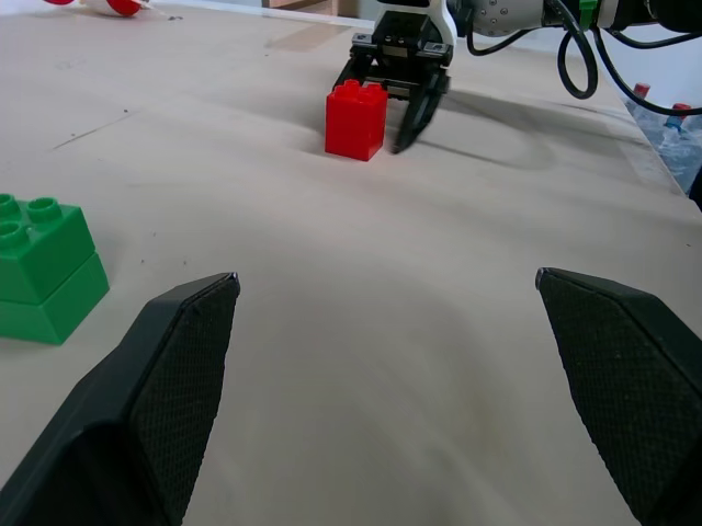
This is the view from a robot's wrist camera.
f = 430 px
**Question:** For reaching the green cube near (45, 235), does the red cube near (357, 109) go up or down in the picture?
**Answer:** down

**Question:** Answer right or left: where is the red cube near (357, 109) relative to the green cube near (45, 235) in the photo?
**Answer:** right

**Question:** Would the gripper, opening to 50 millimetres, be too small for the red cube near (357, 109)? Reply YES or NO.
**Answer:** NO

**Question:** Which is true of the green cube near (45, 235) compared with the red cube near (357, 109): it is farther from the camera, or it is closer to the camera?
**Answer:** closer

